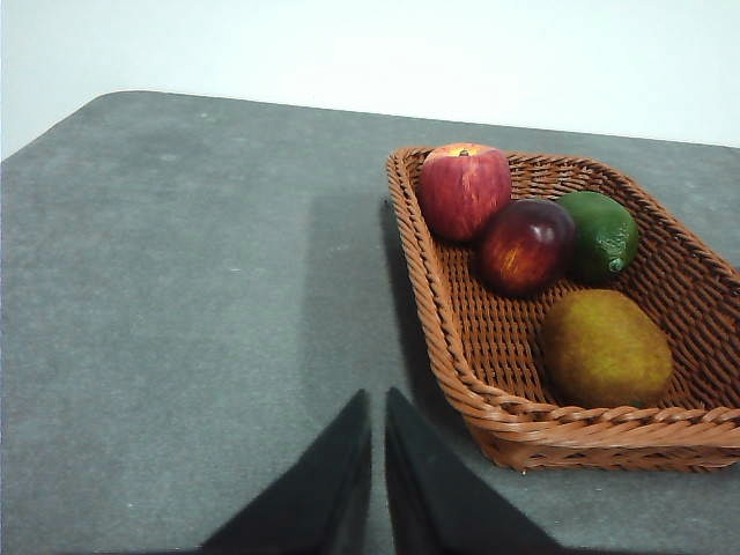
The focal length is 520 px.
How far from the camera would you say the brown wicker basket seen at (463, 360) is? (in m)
0.215 m
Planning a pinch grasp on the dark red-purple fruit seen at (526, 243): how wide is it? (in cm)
6.7 cm
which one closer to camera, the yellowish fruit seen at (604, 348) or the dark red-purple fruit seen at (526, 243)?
the yellowish fruit
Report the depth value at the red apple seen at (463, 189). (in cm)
36.4 cm
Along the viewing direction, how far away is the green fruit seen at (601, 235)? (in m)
0.348 m
